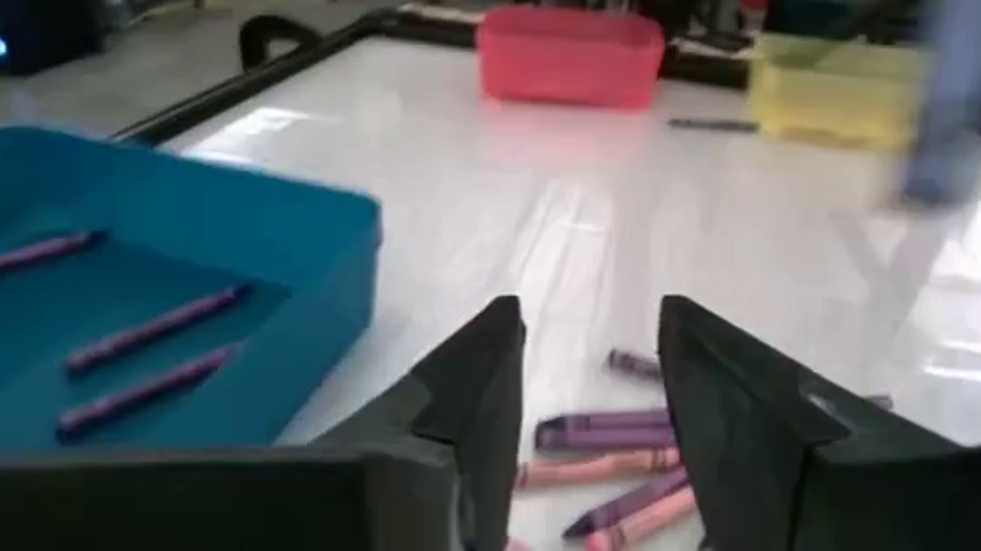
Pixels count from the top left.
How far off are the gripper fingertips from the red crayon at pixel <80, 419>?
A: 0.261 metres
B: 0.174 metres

A

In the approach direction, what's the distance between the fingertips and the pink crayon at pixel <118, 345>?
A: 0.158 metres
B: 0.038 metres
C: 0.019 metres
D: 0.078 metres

A

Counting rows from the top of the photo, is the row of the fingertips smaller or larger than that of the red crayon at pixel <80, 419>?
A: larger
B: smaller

B

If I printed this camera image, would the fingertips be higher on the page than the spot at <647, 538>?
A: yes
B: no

A

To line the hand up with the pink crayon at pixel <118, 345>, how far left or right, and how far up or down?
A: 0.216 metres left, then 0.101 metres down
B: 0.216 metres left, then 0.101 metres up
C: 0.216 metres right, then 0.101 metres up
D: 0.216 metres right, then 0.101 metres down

A

